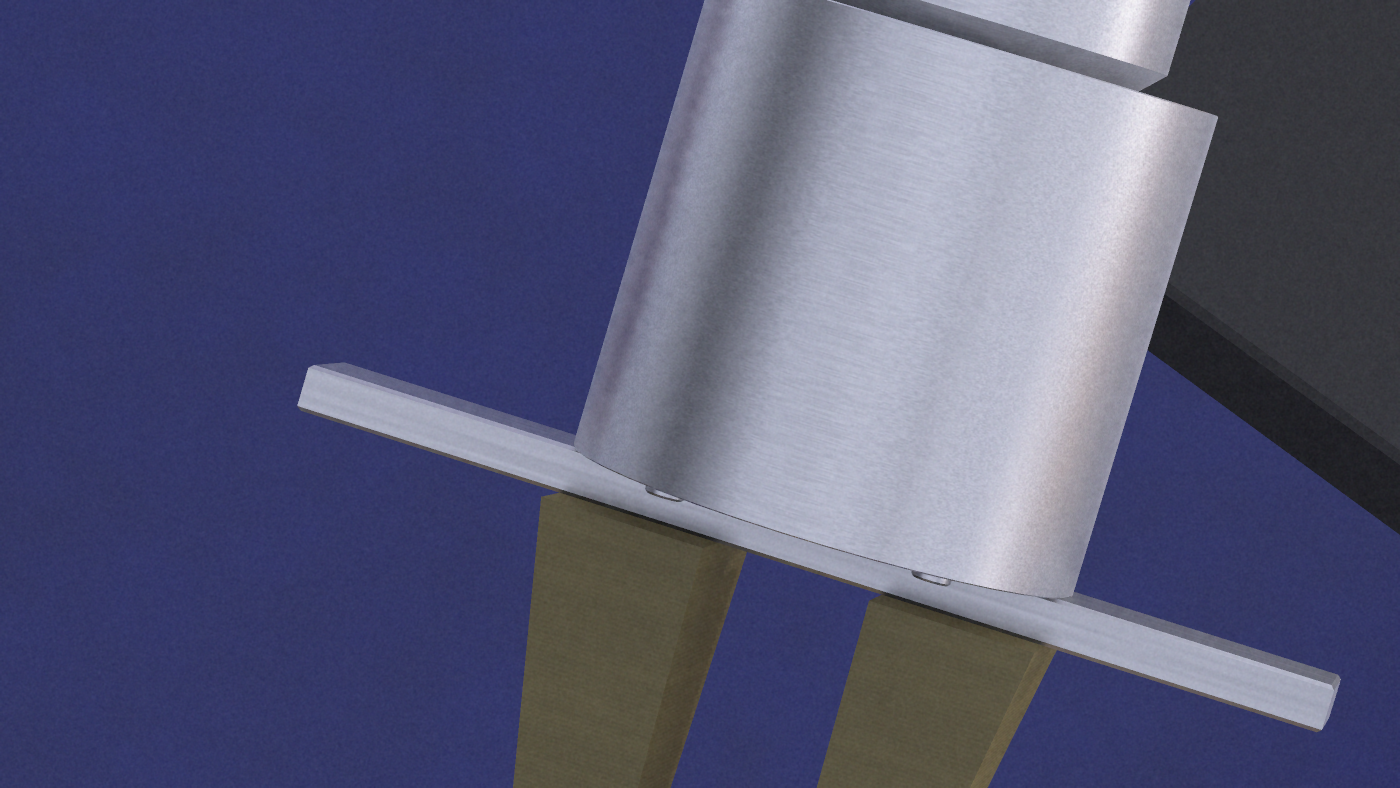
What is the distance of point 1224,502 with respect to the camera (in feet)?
7.113

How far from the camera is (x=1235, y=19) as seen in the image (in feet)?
3.955

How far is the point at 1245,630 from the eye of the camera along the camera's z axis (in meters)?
2.136

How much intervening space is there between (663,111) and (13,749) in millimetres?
432

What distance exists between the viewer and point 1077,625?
0.598 metres

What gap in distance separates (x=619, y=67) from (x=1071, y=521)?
1.680 meters

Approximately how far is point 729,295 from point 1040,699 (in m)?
1.541

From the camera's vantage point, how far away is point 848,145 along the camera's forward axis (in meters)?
0.577

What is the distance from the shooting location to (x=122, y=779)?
6.765 feet

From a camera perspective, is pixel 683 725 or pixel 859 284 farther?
pixel 683 725

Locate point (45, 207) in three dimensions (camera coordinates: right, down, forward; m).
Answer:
(-0.293, -0.084, 2.204)

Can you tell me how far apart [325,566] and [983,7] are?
5.106 feet

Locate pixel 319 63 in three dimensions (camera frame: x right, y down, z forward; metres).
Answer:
(-0.174, -0.151, 2.255)

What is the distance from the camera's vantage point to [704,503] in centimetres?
58.3

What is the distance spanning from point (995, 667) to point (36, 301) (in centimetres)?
162.4

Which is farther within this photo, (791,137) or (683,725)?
(683,725)

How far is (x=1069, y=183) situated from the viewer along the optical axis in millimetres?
579

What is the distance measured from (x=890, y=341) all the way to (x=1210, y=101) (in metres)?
0.627

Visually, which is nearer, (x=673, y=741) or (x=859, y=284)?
(x=859, y=284)

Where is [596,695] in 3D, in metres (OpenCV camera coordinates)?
(-0.013, 0.037, 0.602)

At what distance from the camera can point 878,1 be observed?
0.586 meters
